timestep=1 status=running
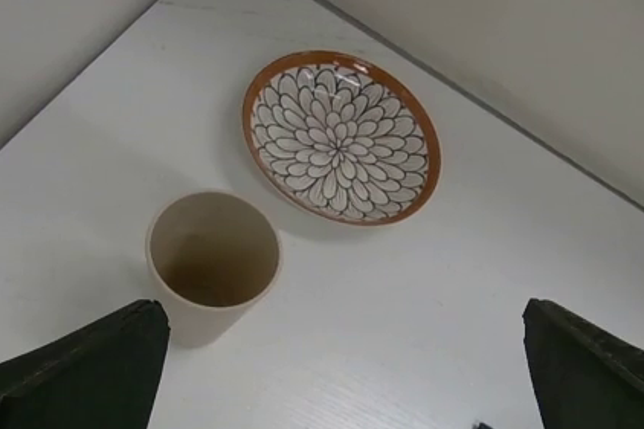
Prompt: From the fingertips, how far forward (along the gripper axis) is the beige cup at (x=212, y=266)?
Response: 20.4 cm

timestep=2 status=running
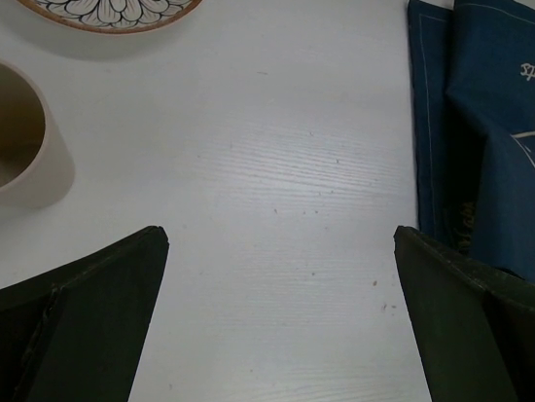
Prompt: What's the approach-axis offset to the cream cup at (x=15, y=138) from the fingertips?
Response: 14.8 cm

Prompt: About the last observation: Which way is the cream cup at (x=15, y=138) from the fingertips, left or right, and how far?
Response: left: 22.3 cm

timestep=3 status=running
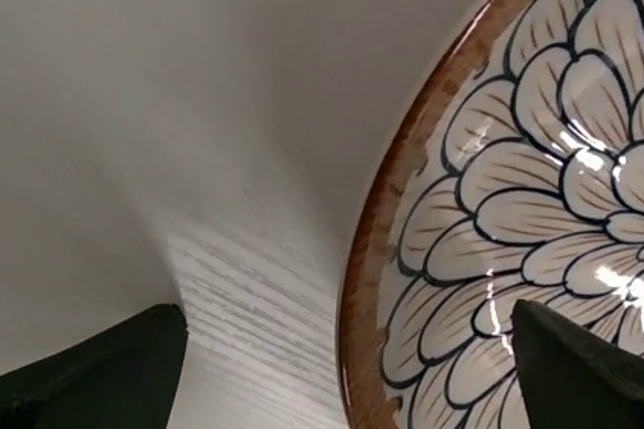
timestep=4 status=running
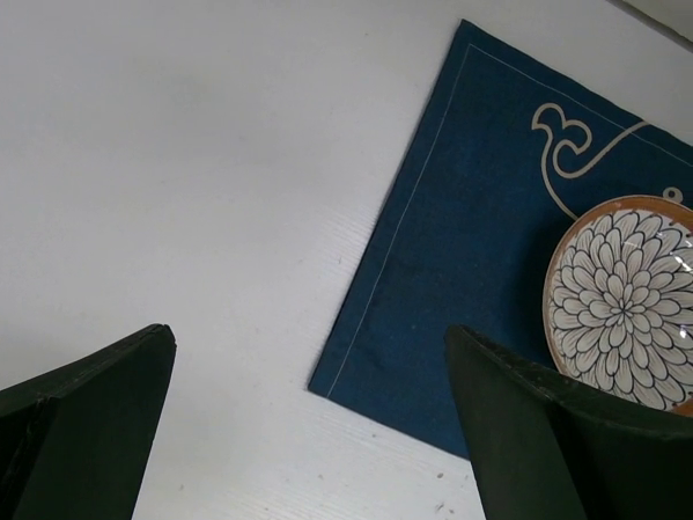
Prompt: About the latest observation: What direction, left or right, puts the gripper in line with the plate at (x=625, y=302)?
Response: right

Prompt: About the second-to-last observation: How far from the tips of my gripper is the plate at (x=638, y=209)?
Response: 8.3 cm

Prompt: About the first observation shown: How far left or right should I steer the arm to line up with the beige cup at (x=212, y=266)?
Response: left: 11.6 cm

